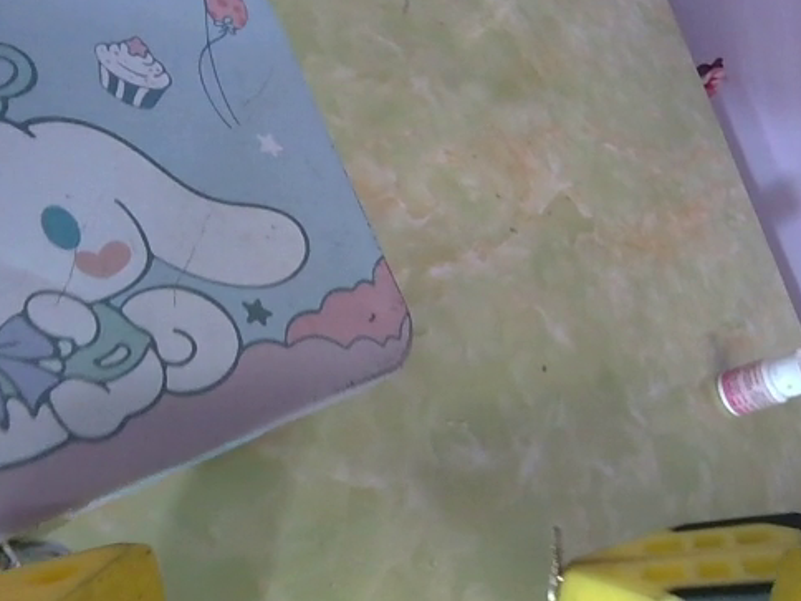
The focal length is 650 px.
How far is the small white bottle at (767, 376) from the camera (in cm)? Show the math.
Physical span ~ 2.7 cm
Endpoints: (762, 360), (776, 404)
Span in the image = sqrt((776 - 762)**2 + (404 - 360)**2) = 46 px
Depth = focal length * physical span / span in the image = 650 * 2.7 / 46 = 38.2 cm
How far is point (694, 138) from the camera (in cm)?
53.2
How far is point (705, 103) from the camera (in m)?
0.582
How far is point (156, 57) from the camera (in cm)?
13.5
